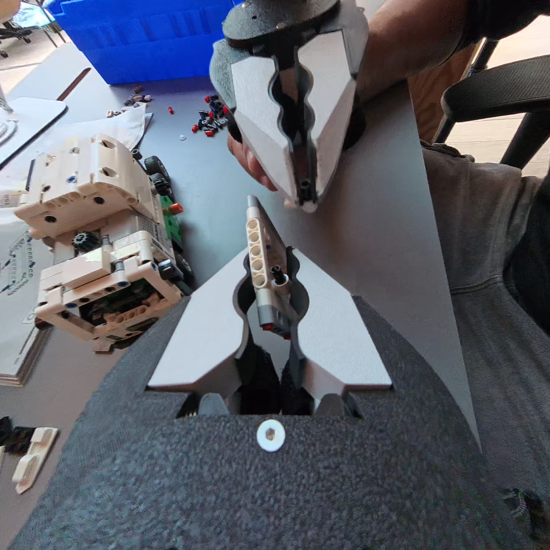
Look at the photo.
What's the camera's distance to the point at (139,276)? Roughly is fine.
0.14 m
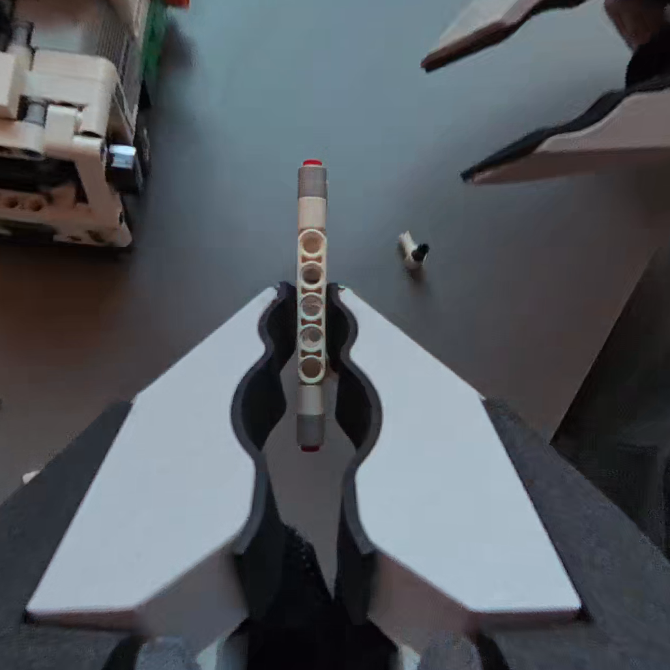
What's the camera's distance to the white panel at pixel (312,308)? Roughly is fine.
0.14 m
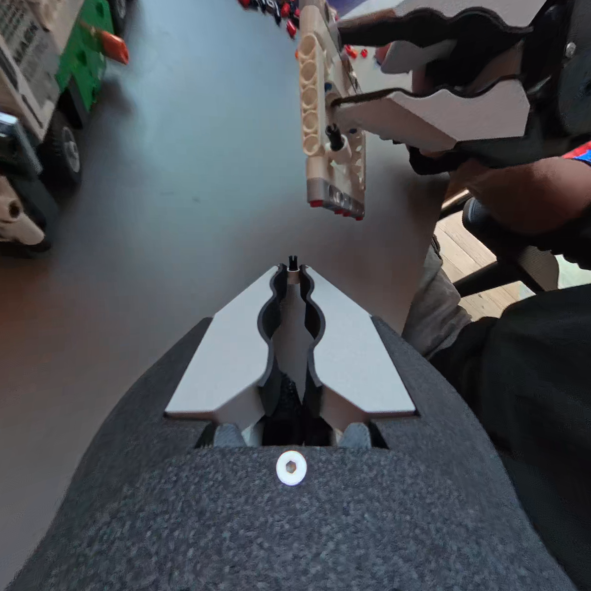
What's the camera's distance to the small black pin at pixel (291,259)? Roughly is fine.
0.15 m
